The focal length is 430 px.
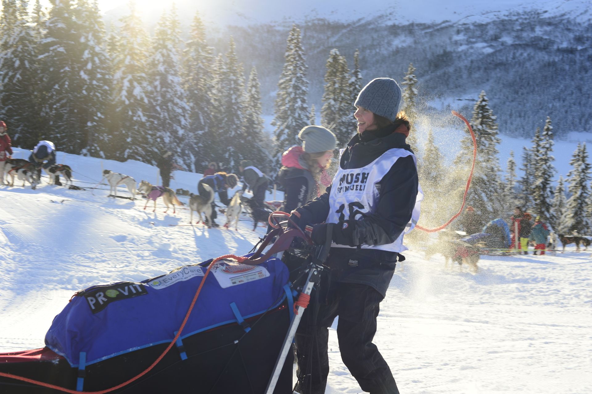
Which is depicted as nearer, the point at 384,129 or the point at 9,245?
the point at 384,129

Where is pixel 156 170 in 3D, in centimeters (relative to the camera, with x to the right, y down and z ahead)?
(-764, -146, 2359)

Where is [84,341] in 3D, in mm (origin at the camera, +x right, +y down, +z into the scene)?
(-844, 579, 1727)

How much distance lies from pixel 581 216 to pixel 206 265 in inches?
1407

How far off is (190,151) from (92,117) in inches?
286

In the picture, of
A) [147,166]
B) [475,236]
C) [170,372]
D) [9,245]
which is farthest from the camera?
[147,166]

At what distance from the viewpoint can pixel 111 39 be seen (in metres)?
29.2

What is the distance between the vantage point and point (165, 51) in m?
27.8

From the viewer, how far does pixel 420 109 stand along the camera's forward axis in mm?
16906

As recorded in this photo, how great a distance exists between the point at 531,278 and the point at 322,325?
7.74m

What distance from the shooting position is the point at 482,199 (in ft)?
69.8

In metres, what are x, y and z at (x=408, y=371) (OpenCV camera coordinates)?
(0.87, 1.35, 3.35)

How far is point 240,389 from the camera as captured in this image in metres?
2.01

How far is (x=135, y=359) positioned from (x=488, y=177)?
2186 cm

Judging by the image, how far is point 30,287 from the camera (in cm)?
445

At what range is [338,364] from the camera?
344cm

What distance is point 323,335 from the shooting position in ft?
7.92

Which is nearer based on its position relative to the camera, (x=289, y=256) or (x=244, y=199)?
(x=289, y=256)

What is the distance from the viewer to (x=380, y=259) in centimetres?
224

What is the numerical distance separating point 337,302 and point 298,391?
0.56 meters

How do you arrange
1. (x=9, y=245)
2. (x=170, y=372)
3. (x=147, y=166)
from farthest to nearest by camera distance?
(x=147, y=166) → (x=9, y=245) → (x=170, y=372)

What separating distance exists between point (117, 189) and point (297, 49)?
1931 cm

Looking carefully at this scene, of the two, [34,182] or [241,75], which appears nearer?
[34,182]
